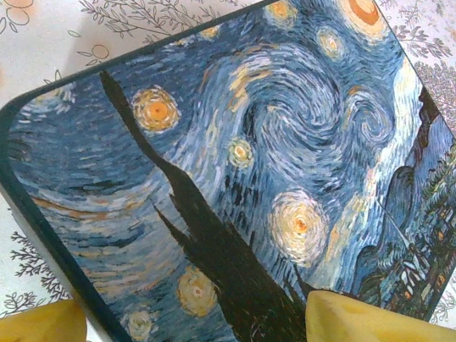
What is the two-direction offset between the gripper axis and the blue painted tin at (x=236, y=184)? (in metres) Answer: Right by 0.012 metres, up by 0.032 metres.
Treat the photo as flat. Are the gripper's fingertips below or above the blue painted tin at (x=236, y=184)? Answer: Below.
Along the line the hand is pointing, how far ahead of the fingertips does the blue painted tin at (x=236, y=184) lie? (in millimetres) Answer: 18 millimetres.
